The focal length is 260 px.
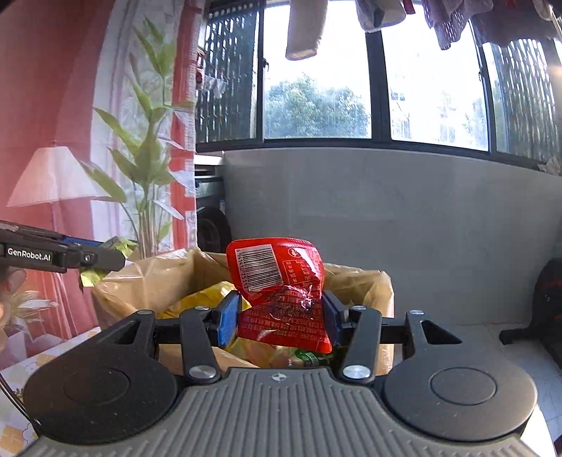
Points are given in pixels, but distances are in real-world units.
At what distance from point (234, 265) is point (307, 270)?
0.039 meters

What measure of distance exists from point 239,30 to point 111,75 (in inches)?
56.84

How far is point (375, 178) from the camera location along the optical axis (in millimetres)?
1267

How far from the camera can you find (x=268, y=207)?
1476 millimetres

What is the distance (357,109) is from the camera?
1351 millimetres

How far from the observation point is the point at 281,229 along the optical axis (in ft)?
4.849

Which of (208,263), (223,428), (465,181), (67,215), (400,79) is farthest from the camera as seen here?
(400,79)

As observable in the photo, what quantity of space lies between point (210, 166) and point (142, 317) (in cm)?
142.0

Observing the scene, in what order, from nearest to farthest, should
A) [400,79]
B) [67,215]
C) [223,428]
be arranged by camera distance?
[223,428]
[67,215]
[400,79]

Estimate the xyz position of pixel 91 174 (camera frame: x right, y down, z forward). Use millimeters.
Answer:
(-438, -136, 490)

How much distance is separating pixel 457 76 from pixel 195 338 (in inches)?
70.49

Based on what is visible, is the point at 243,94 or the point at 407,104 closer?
the point at 407,104

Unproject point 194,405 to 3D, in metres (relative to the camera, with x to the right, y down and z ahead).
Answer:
(-0.018, 0.036, 0.044)

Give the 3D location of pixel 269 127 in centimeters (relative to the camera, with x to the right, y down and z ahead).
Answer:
(-6.0, -64.4, 152.2)

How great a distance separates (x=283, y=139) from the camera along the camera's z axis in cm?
149.5

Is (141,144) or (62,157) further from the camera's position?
(141,144)

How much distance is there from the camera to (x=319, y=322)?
11.7 cm

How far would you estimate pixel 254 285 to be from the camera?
0.129m

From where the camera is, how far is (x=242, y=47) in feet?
4.860

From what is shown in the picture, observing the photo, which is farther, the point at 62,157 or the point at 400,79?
the point at 400,79

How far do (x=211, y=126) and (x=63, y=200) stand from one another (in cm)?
141.4

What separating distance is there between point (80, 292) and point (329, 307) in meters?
0.631

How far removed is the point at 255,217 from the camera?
1512 mm
